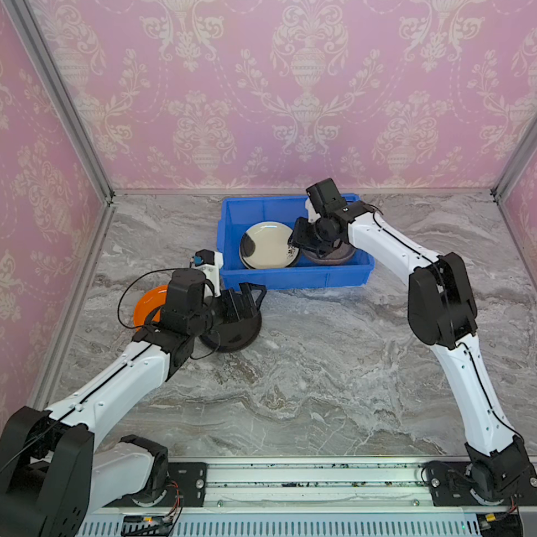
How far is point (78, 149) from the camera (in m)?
1.11
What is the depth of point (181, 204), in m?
1.21
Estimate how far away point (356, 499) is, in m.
0.74
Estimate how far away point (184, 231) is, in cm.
114.7
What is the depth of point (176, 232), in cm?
114.9
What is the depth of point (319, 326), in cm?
96.1
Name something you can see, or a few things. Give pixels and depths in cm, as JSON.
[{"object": "aluminium mounting rail", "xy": [318, 505], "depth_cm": 73.9}, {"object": "small circuit board with wires", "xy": [162, 524], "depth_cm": 73.7}, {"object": "black round plate", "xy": [224, 338], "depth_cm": 91.9}]
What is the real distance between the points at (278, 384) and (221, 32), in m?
0.78
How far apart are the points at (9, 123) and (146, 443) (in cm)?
68.1
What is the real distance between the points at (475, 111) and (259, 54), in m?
0.57
